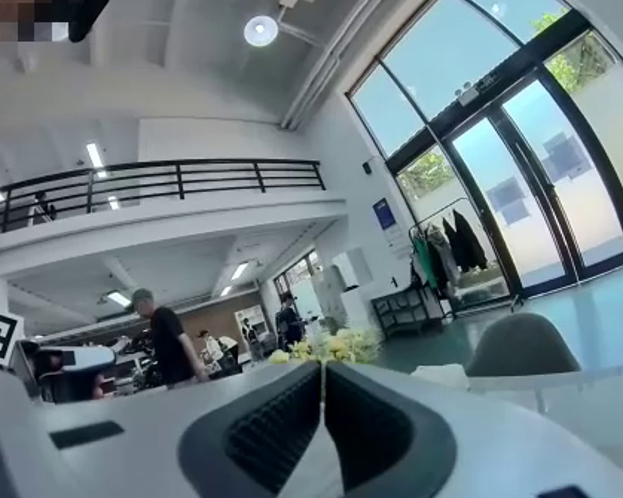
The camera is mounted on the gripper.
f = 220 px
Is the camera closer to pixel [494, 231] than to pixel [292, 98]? yep
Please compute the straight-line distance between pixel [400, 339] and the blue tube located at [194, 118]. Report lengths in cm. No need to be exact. I'd need a view that shows the blue tube, and this one doesn't.
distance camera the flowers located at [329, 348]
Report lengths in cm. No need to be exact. 38 centimeters
